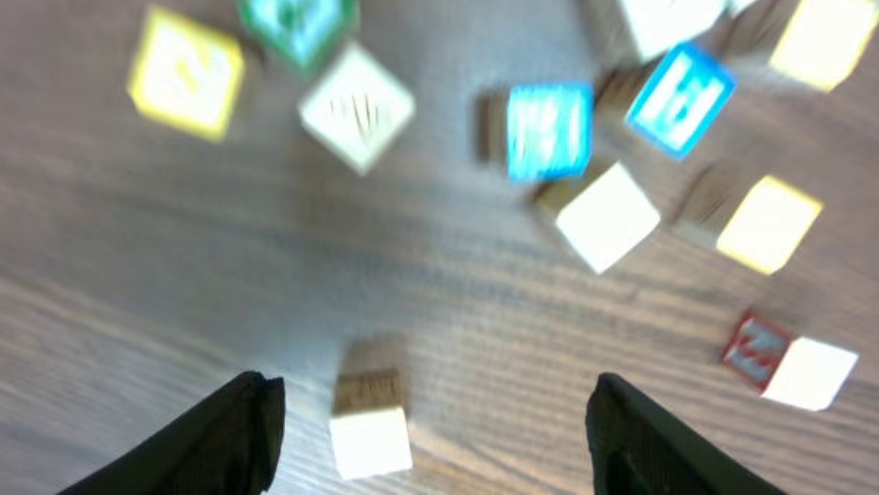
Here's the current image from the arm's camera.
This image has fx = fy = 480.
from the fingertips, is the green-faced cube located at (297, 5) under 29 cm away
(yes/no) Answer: yes
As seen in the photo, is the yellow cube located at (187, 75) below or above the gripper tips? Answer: In the photo, the yellow cube located at (187, 75) is above the gripper tips.
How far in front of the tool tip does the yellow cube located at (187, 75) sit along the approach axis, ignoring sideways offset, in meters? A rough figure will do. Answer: Estimated 0.09 m.
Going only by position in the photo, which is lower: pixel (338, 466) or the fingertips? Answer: Pixel (338, 466) is lower in the photo.
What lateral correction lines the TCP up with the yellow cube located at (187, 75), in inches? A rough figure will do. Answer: I'd say 3 in left.
